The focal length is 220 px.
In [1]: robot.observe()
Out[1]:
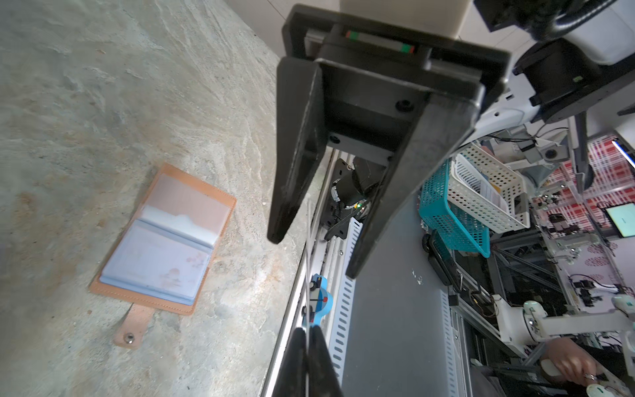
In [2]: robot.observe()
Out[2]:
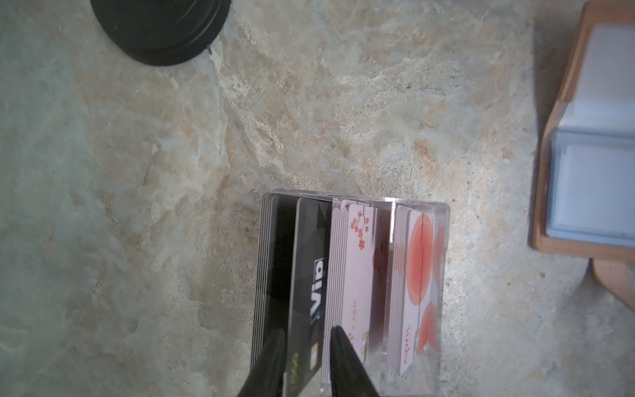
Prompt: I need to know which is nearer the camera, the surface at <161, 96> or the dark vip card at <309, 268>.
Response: dark vip card at <309, 268>

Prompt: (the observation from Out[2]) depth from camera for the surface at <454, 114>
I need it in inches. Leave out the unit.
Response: 6.7

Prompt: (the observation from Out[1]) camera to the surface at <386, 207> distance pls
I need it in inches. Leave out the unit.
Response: 3.8

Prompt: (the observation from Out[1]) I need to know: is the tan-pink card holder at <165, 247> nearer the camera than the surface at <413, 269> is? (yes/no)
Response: yes

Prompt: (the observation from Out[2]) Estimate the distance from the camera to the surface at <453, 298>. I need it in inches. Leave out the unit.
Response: 6.5

